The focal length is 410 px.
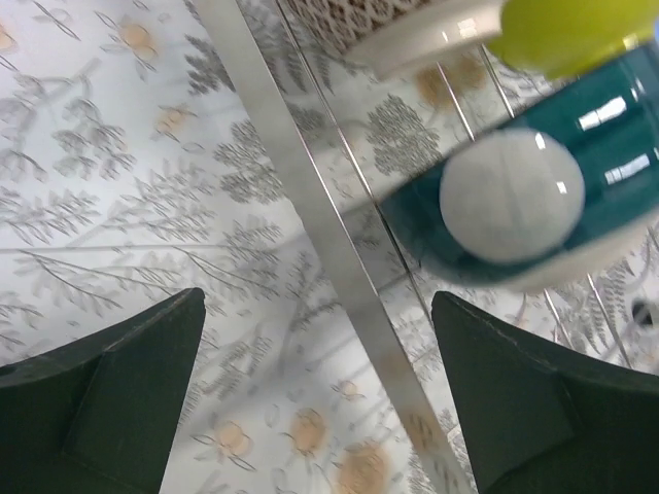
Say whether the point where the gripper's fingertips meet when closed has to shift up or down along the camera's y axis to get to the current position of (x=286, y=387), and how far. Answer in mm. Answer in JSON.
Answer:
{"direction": "down", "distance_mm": 48}

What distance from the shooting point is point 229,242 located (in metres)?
0.196

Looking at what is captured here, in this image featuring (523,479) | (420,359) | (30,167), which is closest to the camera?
(523,479)

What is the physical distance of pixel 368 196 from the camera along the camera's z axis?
9.34 inches

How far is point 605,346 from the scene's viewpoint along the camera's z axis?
313 mm

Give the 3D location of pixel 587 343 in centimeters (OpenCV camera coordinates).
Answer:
(20.2, 7.0, 30.3)

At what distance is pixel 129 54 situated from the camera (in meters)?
0.191

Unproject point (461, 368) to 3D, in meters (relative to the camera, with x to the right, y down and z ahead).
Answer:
(0.042, 0.035, 0.120)

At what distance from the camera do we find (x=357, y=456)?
20.5cm

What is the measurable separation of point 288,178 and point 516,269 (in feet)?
0.397

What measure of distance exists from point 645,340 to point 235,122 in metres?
0.372

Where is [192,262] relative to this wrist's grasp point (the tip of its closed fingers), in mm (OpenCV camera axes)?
(-58, -12, 37)

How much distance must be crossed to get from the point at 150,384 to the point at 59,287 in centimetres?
8.5

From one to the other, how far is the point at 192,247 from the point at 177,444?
8.5 cm

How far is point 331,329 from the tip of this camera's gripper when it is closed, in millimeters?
66

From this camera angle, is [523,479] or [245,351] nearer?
[523,479]

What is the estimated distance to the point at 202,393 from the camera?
0.584 ft

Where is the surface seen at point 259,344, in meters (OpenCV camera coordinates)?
(-0.029, 0.045, 0.193)

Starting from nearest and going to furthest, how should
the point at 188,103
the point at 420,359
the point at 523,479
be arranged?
the point at 523,479 < the point at 188,103 < the point at 420,359

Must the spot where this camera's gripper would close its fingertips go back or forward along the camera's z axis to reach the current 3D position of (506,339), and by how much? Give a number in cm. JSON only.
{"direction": "back", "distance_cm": 5.3}

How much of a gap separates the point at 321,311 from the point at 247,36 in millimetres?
155

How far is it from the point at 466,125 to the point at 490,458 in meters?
0.243

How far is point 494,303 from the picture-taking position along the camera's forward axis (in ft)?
0.876

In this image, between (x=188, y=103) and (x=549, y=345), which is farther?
(x=188, y=103)

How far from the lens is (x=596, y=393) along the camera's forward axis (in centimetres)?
6.1

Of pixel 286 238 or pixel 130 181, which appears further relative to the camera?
pixel 286 238

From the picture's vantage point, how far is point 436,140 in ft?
0.888
